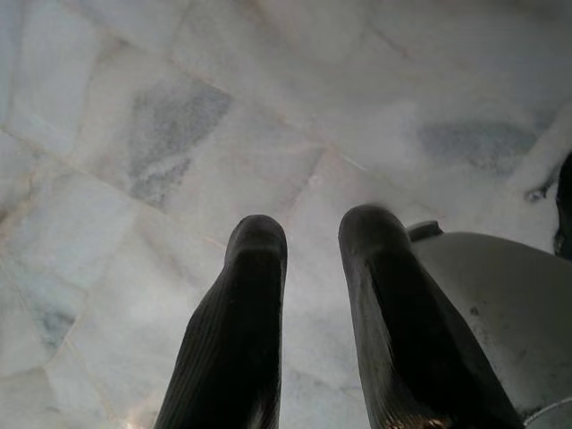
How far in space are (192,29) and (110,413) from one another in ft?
2.644

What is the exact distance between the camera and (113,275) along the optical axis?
714 mm

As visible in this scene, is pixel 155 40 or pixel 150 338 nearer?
pixel 155 40

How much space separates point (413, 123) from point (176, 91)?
1.333ft

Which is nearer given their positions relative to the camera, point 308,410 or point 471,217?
point 471,217

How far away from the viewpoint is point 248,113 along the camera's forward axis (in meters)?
0.616

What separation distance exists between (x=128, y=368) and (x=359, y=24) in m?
0.794

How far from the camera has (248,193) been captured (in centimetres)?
64.1

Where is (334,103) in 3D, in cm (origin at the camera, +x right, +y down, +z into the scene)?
(7.1, -18.3, 59.4)

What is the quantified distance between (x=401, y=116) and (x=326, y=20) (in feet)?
0.642

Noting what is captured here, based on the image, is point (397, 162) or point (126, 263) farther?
point (126, 263)

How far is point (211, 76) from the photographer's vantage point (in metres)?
0.615

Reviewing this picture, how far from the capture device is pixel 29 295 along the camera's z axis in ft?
2.485

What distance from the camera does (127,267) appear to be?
70.6cm

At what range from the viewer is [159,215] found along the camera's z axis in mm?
675

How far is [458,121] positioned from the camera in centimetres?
57.7

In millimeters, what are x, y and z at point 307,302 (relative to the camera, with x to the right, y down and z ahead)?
(28, 161, 659)

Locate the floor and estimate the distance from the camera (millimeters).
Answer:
(179, 117), 636 millimeters
